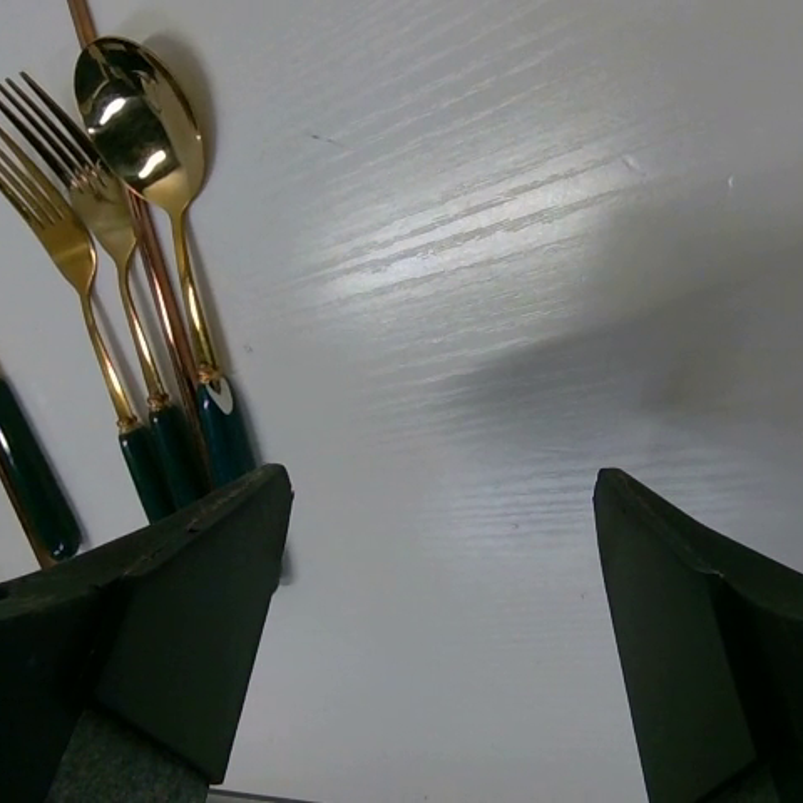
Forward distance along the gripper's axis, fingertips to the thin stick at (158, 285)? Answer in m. 0.083 m
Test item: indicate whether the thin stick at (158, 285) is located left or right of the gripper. left
